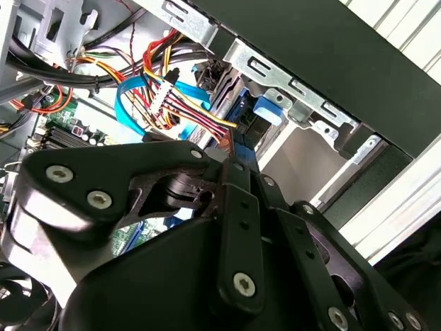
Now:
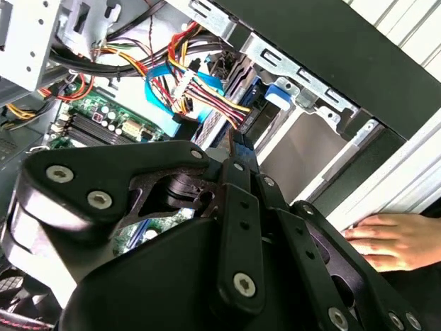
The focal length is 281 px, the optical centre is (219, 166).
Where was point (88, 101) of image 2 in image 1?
[67, 114]
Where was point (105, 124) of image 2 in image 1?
[86, 138]
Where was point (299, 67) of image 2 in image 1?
[291, 77]
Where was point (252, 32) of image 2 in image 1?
[236, 38]
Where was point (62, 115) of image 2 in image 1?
[38, 129]
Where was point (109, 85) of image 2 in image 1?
[90, 96]
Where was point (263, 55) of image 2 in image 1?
[250, 64]
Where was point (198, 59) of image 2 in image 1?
[176, 69]
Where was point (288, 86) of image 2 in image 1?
[280, 98]
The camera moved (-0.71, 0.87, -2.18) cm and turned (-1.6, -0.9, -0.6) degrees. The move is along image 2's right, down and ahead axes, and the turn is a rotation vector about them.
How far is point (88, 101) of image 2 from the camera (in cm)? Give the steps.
In image 1: (67, 114)
Lens distortion: small
With the camera's turn undone = (67, 114) rotated by (1.6, 0.9, 0.6) degrees = (72, 105)
Disparity in x = 72 - 88 = -16 px
Pixels from centre = 72 - 219 = -147 px
Depth = (focal length * move right - pixels from centre * move ahead) / disparity = (281 * (-0.71) - (-147) * (-2.18)) / (-16) = (-199.51 - 320.46) / (-16) = -519.97 / (-16) = 32.5 cm
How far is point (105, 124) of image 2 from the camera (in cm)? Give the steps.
In image 1: (86, 138)
Lens distortion: small
With the camera's turn undone = (86, 138) rotated by (1.6, 0.9, 0.6) degrees = (91, 129)
Disparity in x = 91 - 105 = -14 px
Pixels from centre = 91 - 219 = -128 px
Depth = (focal length * move right - pixels from centre * move ahead) / disparity = (281 * (-0.71) - (-128) * (-2.18)) / (-14) = (-199.51 - 279.04) / (-14) = -478.55 / (-14) = 34.2 cm
